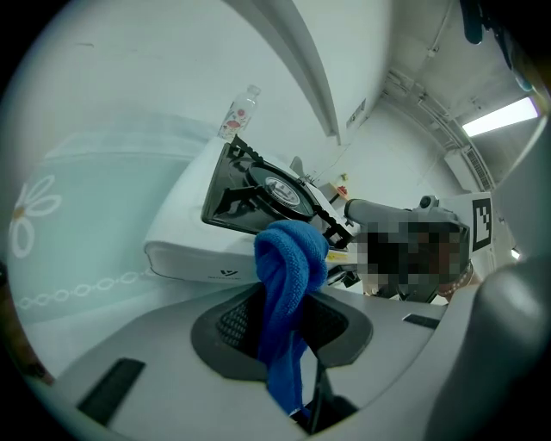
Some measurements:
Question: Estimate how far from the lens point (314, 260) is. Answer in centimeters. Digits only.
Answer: 8.4

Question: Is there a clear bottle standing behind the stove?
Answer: Yes, there is.

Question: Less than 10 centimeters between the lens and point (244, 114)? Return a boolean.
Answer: False

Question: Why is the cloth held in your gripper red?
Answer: The cloth in your gripper is actually blue, not red.

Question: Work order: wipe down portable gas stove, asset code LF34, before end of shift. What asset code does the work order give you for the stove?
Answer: Asset code LF34

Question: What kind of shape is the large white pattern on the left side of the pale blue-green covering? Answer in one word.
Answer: Flower

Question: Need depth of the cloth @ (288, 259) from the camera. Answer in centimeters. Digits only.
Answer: 8.0

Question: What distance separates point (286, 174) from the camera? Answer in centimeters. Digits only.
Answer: 25.9

